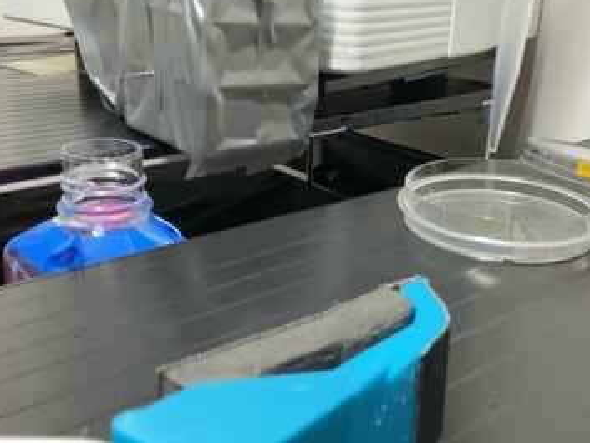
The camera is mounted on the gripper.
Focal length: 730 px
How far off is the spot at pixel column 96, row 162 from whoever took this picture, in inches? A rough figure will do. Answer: 13 in
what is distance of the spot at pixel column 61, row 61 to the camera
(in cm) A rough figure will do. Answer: 74 cm
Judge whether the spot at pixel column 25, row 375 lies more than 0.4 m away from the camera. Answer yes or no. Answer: No
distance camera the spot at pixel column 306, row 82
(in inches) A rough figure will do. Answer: 18 in
